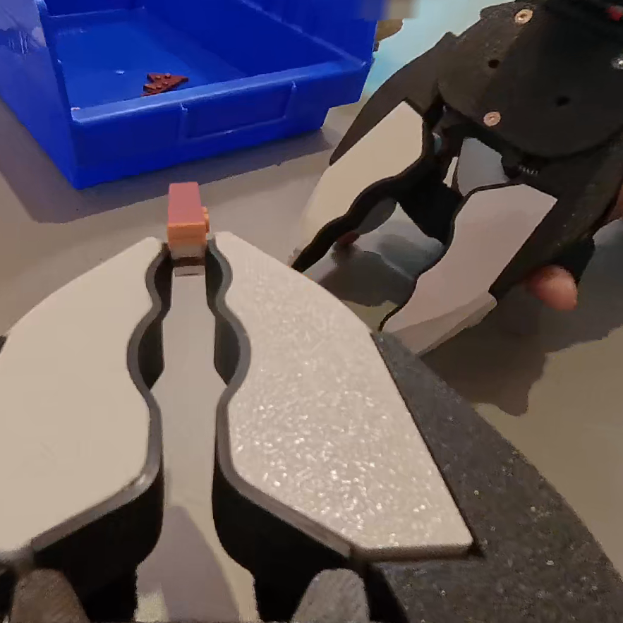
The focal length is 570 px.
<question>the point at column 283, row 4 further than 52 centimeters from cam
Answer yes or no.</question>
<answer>No</answer>
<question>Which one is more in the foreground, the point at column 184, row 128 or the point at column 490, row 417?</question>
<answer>The point at column 490, row 417</answer>
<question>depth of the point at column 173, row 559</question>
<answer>17.5 centimeters</answer>
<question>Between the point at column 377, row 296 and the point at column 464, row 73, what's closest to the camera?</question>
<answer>The point at column 464, row 73</answer>
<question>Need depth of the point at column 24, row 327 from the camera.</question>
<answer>8.9 centimeters</answer>
